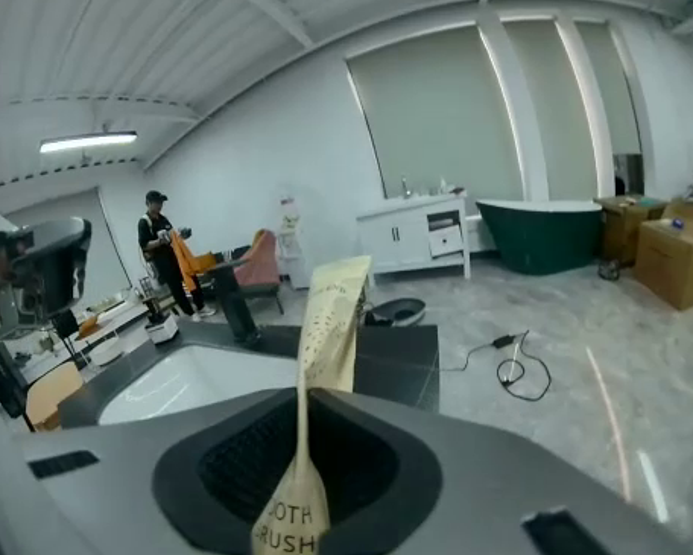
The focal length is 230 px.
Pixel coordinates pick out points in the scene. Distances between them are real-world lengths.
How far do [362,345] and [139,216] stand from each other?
5070mm

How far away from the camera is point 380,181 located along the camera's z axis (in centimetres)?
261.9

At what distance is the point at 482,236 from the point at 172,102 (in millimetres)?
4291

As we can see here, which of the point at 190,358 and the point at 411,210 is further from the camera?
the point at 411,210

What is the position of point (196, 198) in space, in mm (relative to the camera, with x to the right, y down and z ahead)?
(-2498, -1369, 3231)

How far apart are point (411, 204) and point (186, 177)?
362.4 centimetres

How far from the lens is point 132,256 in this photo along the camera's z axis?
3169 mm

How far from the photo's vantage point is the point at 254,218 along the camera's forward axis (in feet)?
10.276

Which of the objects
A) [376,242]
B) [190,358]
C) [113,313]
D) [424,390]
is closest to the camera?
[424,390]

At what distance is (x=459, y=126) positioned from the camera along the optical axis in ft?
7.191

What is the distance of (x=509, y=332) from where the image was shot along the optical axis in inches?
55.76

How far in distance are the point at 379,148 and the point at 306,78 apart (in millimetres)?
1275

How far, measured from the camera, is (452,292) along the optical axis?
2.049 meters

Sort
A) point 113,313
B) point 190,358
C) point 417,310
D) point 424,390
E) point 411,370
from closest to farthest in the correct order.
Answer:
point 424,390 → point 411,370 → point 190,358 → point 417,310 → point 113,313

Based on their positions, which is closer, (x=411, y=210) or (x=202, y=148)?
(x=411, y=210)

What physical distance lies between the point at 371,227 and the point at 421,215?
18.99 inches

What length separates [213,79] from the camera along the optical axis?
2.048 meters

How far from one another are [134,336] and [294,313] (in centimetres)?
259.8

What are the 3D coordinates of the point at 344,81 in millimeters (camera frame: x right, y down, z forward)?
(70, -2293, 2217)

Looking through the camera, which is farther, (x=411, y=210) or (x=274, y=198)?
(x=274, y=198)

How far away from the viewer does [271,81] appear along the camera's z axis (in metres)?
2.317

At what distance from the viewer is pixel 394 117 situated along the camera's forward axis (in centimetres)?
231.9

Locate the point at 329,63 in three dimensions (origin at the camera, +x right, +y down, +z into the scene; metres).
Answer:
(-0.090, -2.554, 2.137)
